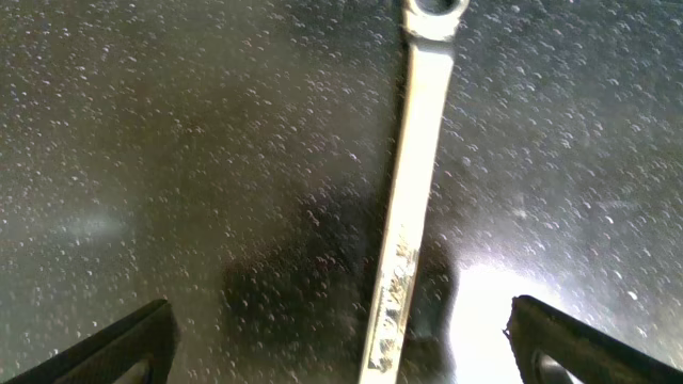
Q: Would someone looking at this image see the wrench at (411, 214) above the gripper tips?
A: yes
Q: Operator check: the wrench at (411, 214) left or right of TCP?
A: right
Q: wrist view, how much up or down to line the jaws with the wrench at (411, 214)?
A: up 0.015 metres
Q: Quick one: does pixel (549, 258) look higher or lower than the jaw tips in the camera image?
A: higher
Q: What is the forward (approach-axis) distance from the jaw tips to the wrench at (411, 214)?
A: 0.034 metres
